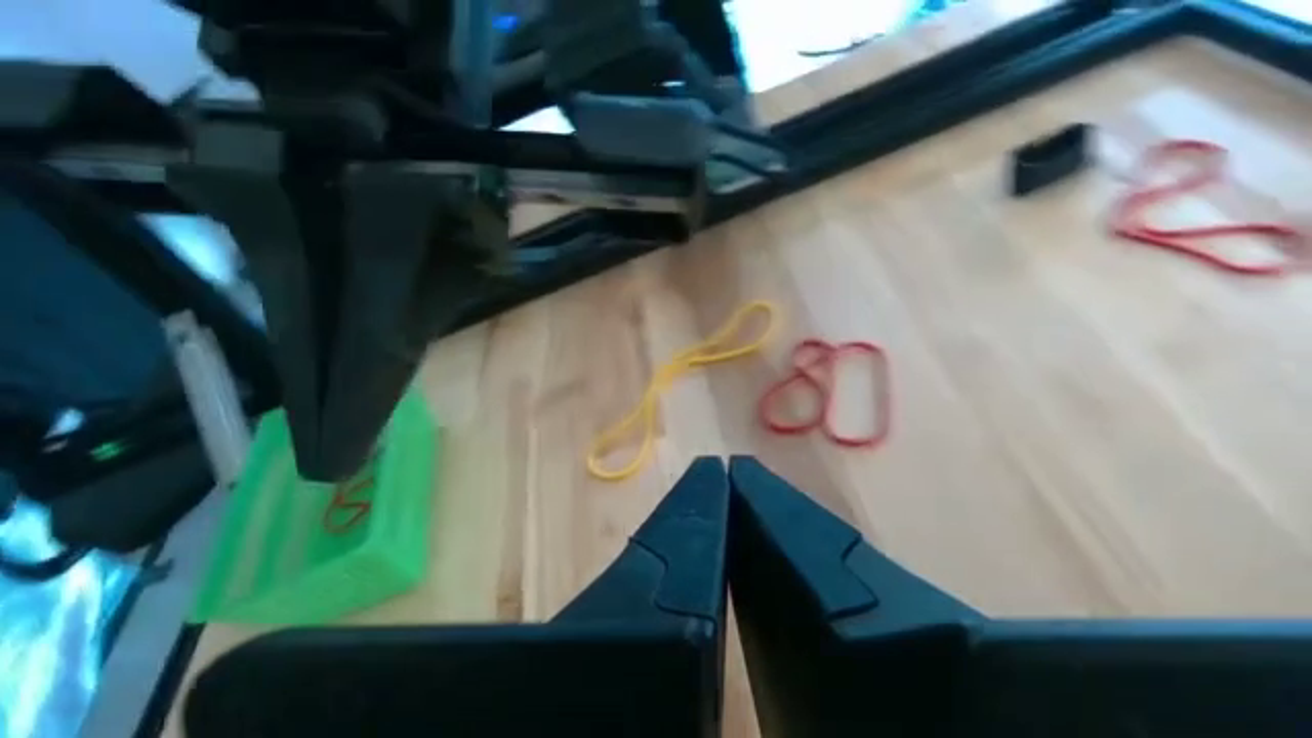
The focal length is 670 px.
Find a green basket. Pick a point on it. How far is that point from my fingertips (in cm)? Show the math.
Where the fingertips would meet: at (732, 484), depth ≈ 10.9 cm
Green basket: at (294, 583), depth ≈ 33.4 cm
Forward = object depth - fingertip depth = 33.4 - 10.9 = 22.5 cm
Right of the fingertips ≈ -20.0 cm
Down from the fingertips ≈ 8.9 cm
Total distance = √(forward² + right² + down²) = √(22.5² + (-20.0)² + 8.9²) = 31.4 cm
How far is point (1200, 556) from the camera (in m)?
0.240
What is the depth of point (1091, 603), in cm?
24.3
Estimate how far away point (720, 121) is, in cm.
54.5
